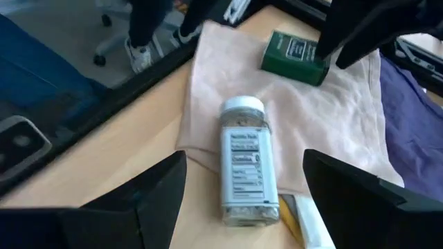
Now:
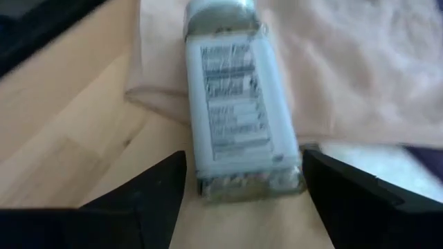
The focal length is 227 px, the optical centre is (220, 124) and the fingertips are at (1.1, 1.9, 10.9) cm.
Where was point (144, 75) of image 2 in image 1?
[191, 138]
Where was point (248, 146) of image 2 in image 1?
[251, 193]
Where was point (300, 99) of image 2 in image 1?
[285, 166]
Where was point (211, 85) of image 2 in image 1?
[234, 156]
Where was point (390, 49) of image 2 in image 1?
[347, 137]
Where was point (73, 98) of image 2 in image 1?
[144, 146]
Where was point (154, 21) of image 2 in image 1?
[199, 102]
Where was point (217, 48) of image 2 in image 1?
[239, 135]
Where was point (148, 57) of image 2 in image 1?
[194, 126]
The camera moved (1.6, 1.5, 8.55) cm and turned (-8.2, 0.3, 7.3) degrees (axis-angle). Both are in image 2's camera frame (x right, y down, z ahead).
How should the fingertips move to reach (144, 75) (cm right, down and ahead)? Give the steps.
In image 1: (191, 138)
Lens distortion: small
Corrected for the turn = (191, 138) rotated by (8.2, -0.3, -7.3) degrees = (190, 109)
Disparity in x = 190 - 144 = 46 px
Pixels from centre = 190 - 220 = -30 px
Depth = (focal length * move right - pixels from centre * move ahead) / disparity = (227 * 1.6 - (-30) * 8.55) / 46 = (363.2 - (-256.5)) / 46 = 619.7 / 46 = 13.5 cm
Right of the camera = (x - centre x) * depth / focal length = (144 - 220) * 13.5 / 227 = -4.5 cm
Down from the camera = (y - centre y) * depth / focal length = (75 - 124) * 13.5 / 227 = -2.9 cm
Offset = (right, down, depth) - fingertips = (-4.5, -2.9, 13.5) - (1.1, 1.9, 10.9) = (-5.6, -4.8, 2.6) cm
Between the fingers? no
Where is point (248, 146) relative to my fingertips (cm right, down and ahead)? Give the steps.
In image 1: (251, 193)
Lens distortion: small
Corrected for the turn = (251, 193) rotated by (8.2, -0.3, -7.3) degrees = (255, 155)
Disparity in y = 155 - 146 = 9 px, too small to triangulate
Estimated depth: about 8.7 cm
Right of the camera = (x - centre x) * depth / focal length = (248 - 220) * 8.7 / 227 = 1.1 cm
Down from the camera = (y - centre y) * depth / focal length = (146 - 124) * 8.7 / 227 = 0.8 cm
Offset = (right, down, depth) - fingertips = (1.1, 0.8, 8.7) - (1.1, 1.9, 10.9) = (0.0, -1.1, -2.2) cm
Between the fingers? maybe
